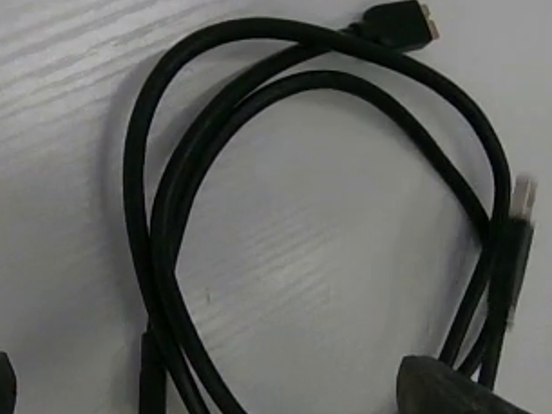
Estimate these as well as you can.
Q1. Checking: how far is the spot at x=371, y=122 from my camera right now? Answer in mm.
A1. 234

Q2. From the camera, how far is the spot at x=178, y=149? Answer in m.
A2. 0.197

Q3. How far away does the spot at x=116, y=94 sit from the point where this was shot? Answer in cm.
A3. 19.5

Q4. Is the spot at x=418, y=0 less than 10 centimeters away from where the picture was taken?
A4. No.

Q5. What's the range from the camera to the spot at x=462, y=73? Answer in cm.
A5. 25.1

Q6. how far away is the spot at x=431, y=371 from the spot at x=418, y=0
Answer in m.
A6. 0.147

